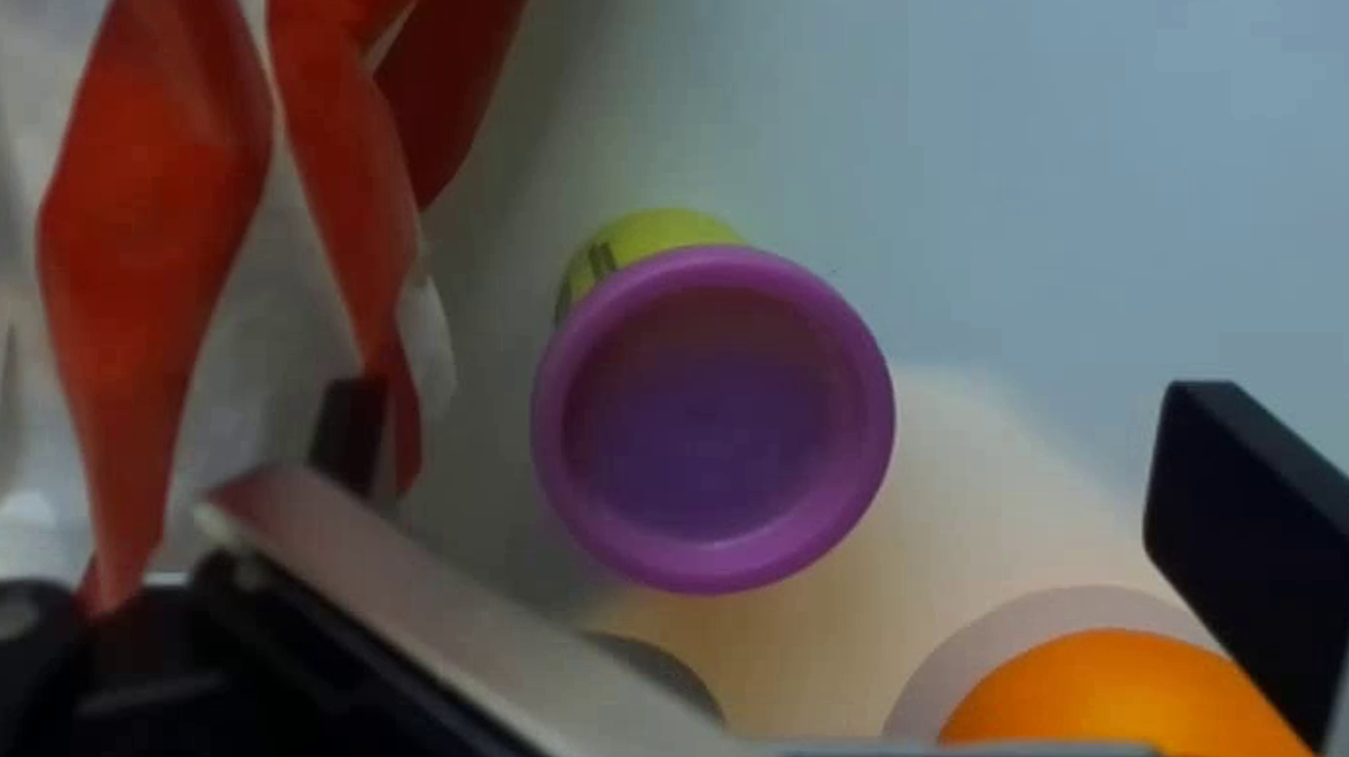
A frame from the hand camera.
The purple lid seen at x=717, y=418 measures 5 centimeters across.
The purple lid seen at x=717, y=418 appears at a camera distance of 19 centimeters.
